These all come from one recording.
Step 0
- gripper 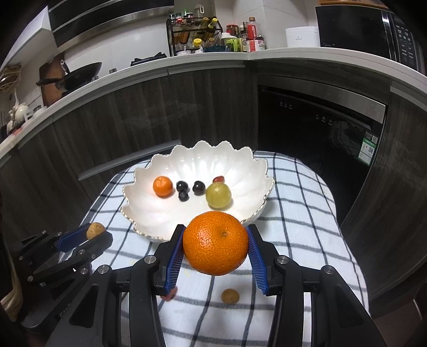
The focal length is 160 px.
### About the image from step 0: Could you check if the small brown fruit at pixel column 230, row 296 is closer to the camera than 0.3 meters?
yes

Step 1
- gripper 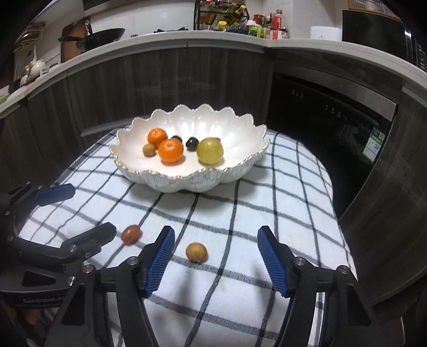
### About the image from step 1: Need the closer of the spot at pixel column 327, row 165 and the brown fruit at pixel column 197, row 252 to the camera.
the brown fruit at pixel column 197, row 252

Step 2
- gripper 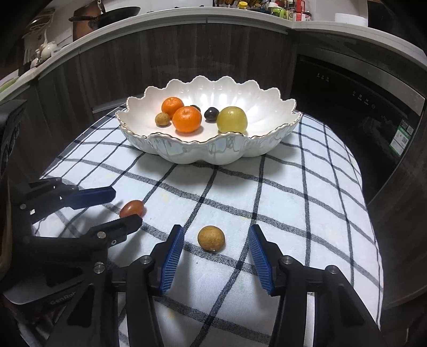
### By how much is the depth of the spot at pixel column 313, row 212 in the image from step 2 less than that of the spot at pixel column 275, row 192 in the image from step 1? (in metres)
0.093 meters

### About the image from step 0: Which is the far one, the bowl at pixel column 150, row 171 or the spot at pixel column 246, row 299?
the bowl at pixel column 150, row 171

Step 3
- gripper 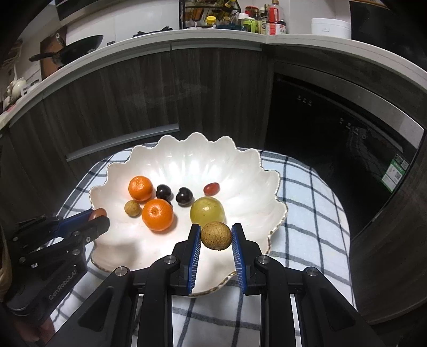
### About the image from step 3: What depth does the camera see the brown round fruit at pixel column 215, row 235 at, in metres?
roughly 0.109 meters

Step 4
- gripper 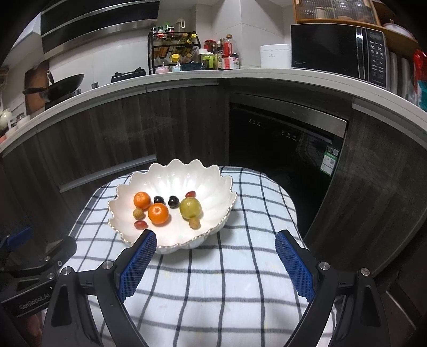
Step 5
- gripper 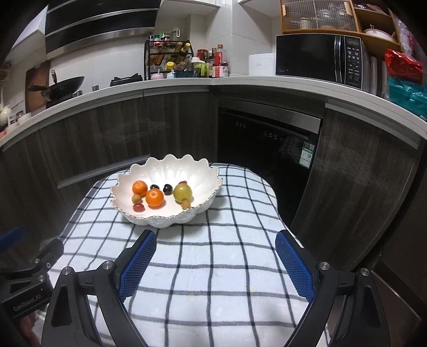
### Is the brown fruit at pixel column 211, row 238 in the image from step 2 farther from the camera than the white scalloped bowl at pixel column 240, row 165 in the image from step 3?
no

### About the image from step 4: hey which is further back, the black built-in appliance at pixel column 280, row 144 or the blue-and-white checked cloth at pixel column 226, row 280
the black built-in appliance

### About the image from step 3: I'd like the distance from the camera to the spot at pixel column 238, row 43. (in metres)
roughly 0.459 meters

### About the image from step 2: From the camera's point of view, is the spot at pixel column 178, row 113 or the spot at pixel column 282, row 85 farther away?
the spot at pixel column 282, row 85

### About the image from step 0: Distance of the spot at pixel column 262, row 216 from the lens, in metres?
roughly 0.294 meters

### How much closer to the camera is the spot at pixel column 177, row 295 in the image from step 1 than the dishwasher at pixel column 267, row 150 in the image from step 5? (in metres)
0.516 meters

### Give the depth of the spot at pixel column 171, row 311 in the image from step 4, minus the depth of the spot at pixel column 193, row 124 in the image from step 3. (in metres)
-0.469 meters

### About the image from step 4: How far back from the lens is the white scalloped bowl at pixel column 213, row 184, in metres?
roughly 0.413 meters

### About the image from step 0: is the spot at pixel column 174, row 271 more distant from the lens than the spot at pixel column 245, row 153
no

